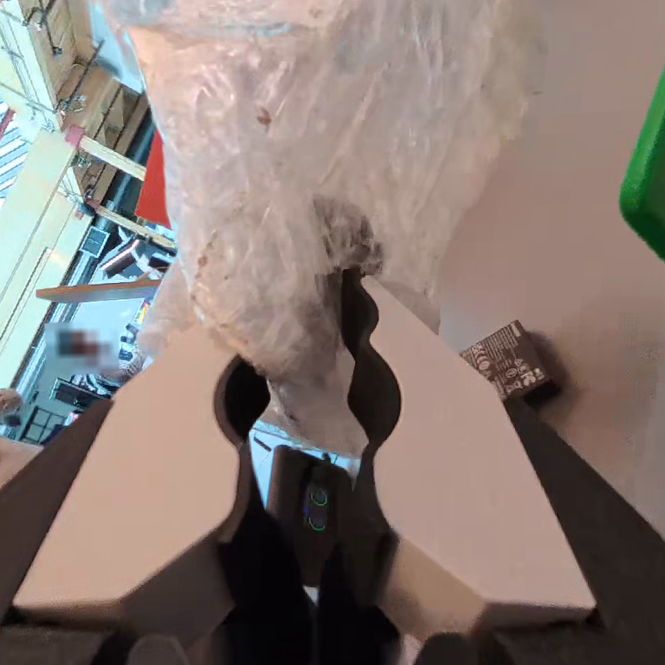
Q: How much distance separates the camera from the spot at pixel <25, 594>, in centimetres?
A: 6.3 centimetres
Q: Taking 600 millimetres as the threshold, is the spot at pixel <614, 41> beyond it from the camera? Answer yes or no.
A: no
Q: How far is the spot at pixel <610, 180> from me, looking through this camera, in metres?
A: 0.289 metres
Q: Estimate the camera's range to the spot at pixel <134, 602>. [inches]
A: 2.4 inches
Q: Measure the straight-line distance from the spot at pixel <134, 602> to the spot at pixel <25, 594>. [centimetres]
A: 1.3 centimetres
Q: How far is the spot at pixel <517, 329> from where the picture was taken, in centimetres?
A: 27.9 centimetres
